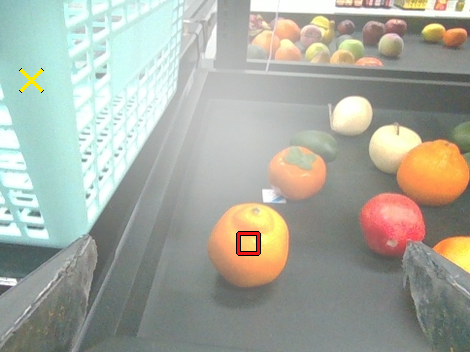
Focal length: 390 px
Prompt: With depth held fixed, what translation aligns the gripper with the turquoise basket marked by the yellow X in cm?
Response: Left 10.3 centimetres, up 1.1 centimetres.

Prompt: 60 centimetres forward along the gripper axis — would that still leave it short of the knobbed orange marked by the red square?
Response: No.

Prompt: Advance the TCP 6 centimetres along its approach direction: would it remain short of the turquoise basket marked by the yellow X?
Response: Yes.

